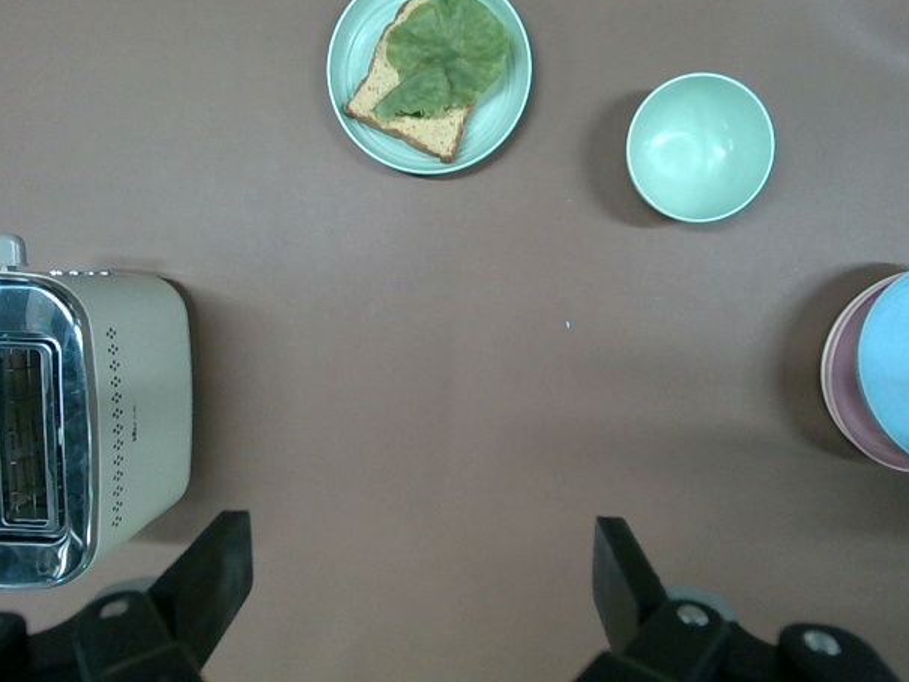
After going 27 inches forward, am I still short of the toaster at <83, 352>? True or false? false
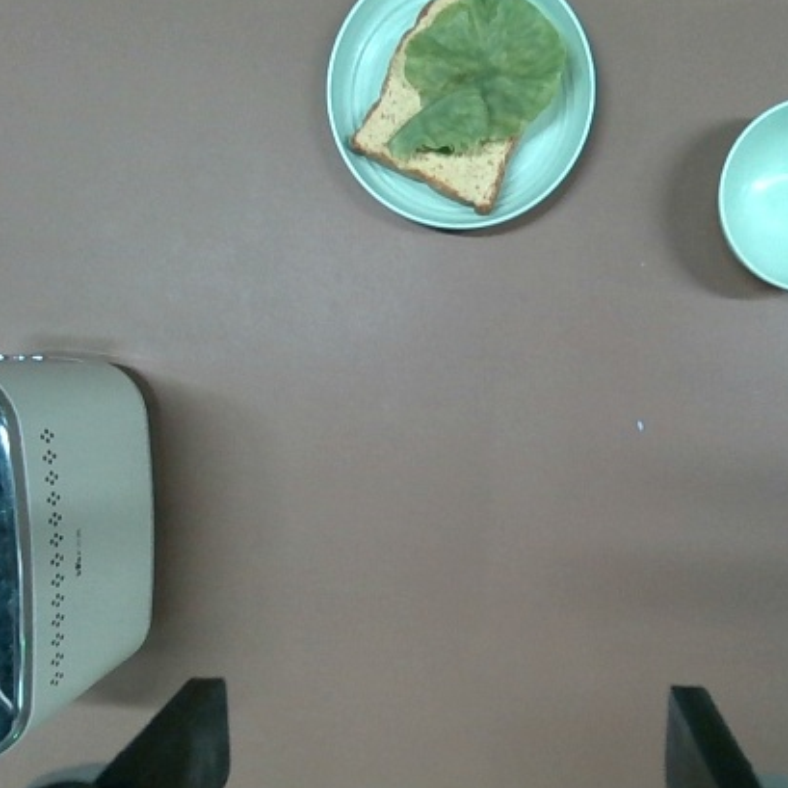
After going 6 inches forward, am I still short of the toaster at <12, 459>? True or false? true
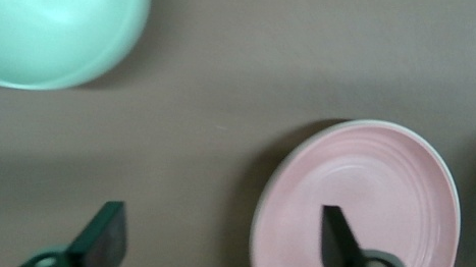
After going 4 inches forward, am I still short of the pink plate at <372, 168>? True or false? true
